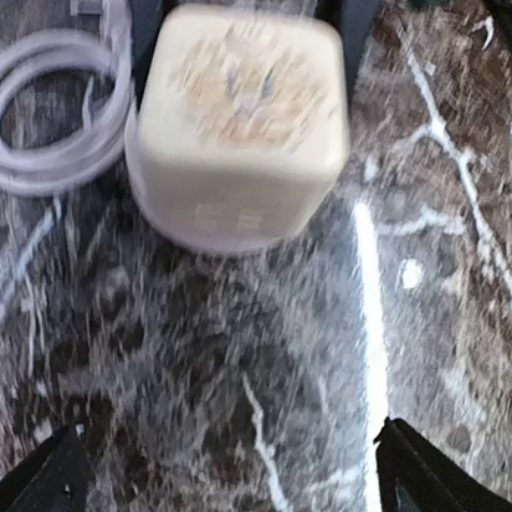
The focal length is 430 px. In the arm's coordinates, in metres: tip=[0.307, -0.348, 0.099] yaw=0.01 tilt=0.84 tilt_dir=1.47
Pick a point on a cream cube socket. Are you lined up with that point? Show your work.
Cream cube socket: pixel (237, 147)
Where the gripper would land if lowered vertically: (210, 427)
Offset right in the image ≈ 0.001 m
Offset up in the image ≈ 0.073 m
Image right, in the arm's axes = (cos(yaw), sin(yaw)) = (cos(0.01), sin(0.01)) = (1.000, 0.010)
Image up, in the arm's axes = (-sin(yaw), cos(yaw)) = (-0.010, 1.000)
Move = offset right × image right + offset up × image up = 0.001 × (1.000, 0.010) + 0.073 × (-0.010, 1.000) = (0.000, 0.073) m
New position = tip + move = (0.307, -0.348) + (0.000, 0.073) = (0.307, -0.275) m
Distance to move = √(0.000² + 0.073²) = 0.073 m
Lined up (within 0.02 m)? 0.073 ≥ 0.02, so no
